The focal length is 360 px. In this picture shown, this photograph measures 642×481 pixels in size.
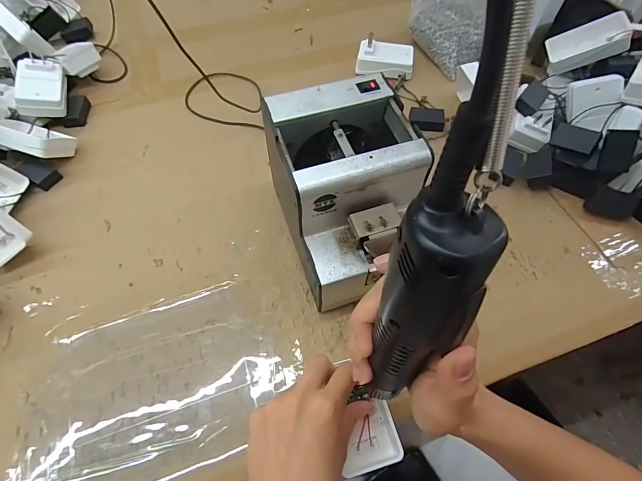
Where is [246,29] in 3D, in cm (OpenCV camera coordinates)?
(-13.5, -38.3, 65.2)

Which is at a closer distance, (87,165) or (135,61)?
(87,165)

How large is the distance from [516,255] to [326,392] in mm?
284

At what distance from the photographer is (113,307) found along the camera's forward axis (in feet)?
1.272

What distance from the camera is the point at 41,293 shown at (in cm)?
39.6

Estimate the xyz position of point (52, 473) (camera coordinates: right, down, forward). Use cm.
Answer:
(-23.5, 20.3, 31.4)

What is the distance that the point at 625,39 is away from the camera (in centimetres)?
46.8

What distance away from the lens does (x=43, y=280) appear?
404 millimetres

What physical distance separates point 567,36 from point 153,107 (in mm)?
606

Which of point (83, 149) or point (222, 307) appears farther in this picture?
point (83, 149)

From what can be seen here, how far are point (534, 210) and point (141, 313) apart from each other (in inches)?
18.86

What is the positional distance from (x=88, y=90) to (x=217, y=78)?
0.198 m

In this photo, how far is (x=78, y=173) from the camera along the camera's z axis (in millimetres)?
487

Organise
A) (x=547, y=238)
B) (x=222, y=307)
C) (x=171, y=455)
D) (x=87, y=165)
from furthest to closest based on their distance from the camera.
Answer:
(x=87, y=165) > (x=547, y=238) > (x=222, y=307) > (x=171, y=455)

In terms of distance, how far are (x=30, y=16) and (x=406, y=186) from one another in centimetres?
68.9

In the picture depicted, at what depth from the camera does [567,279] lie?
15.91 inches

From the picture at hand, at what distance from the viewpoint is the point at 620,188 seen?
44.7cm

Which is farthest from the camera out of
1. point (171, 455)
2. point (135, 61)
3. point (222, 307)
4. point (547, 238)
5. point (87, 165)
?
point (135, 61)

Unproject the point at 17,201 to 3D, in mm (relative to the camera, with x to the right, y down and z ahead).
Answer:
(-378, -48, 448)

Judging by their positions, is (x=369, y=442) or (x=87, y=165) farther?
(x=87, y=165)

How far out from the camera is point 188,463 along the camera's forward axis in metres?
0.315

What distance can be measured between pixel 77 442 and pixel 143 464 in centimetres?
6.6

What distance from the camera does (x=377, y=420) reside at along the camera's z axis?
33.0cm
